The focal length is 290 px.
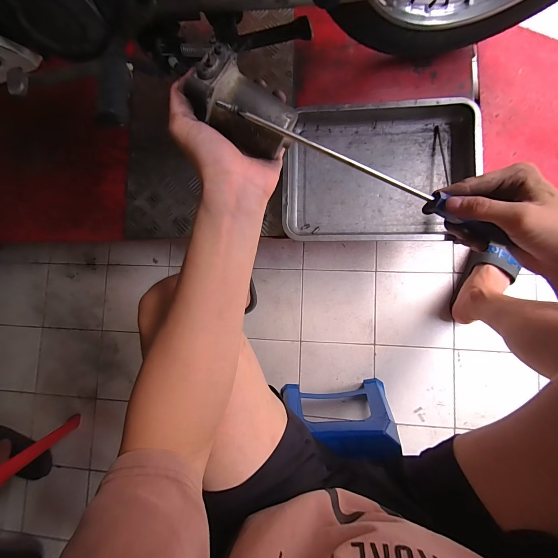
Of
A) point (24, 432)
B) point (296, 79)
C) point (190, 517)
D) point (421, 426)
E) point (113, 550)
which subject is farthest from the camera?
point (24, 432)

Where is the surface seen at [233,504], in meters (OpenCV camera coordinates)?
(-0.055, 0.271, 0.344)

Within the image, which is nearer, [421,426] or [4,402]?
[421,426]

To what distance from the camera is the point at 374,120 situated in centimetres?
62.9

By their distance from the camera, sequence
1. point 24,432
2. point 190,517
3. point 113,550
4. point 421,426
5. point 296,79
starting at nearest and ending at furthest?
point 113,550 < point 190,517 < point 296,79 < point 421,426 < point 24,432

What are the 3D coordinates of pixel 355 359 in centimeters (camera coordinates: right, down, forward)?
(20.9, 21.8, 77.6)

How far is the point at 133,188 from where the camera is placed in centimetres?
68.7

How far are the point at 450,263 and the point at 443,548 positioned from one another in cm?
66.0

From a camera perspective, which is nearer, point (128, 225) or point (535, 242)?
point (535, 242)

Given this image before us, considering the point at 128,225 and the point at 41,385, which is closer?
the point at 128,225

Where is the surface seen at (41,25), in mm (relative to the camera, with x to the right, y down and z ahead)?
(-312, -333, 375)

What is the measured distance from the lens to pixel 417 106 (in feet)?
1.930

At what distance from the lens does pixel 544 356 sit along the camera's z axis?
423 millimetres

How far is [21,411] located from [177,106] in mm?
1055

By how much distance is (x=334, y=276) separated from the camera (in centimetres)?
80.1

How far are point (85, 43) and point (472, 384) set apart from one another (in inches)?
41.06

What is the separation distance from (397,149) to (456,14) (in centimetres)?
23.6

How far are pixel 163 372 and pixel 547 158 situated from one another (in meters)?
0.904

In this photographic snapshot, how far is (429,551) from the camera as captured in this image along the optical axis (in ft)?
0.799

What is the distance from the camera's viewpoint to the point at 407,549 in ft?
0.796

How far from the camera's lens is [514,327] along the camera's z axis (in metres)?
0.479

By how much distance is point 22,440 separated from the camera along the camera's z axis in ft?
2.721

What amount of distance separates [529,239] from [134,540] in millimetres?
359
